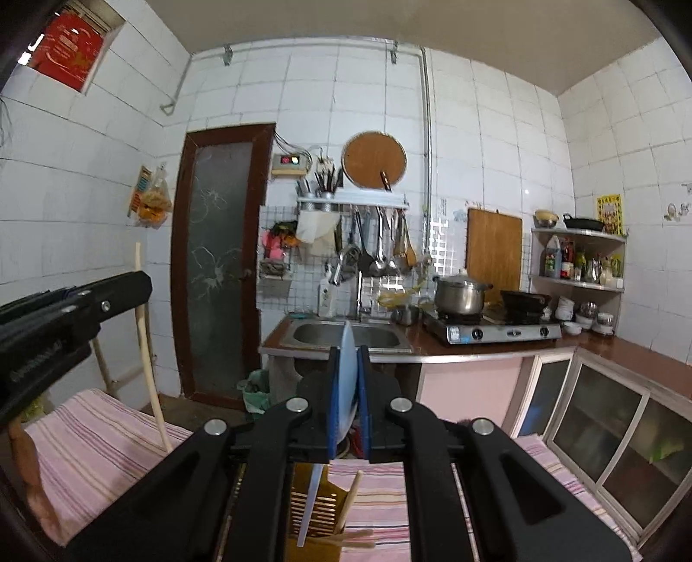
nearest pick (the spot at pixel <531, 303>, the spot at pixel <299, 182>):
The spot at pixel <531, 303>.
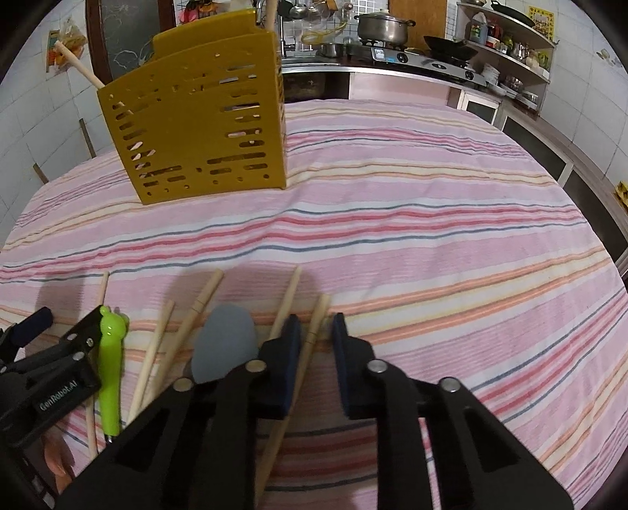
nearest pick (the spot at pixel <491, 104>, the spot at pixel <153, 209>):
The spot at pixel <153, 209>.
